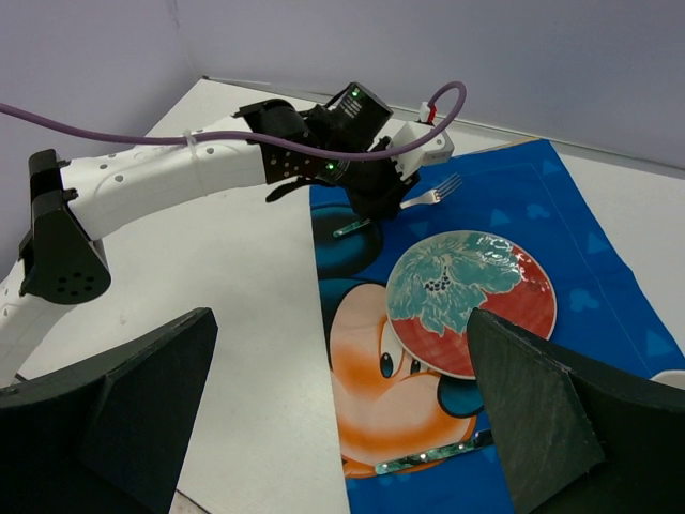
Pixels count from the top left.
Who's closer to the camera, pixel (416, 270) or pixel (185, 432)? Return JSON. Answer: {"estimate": "pixel (185, 432)"}
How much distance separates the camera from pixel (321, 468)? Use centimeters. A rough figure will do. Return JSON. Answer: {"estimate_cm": 49}
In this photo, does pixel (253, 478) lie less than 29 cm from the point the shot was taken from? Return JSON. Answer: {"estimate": false}
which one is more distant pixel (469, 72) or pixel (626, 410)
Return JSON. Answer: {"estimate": "pixel (469, 72)"}
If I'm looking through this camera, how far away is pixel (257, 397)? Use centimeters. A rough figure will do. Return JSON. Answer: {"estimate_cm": 55}
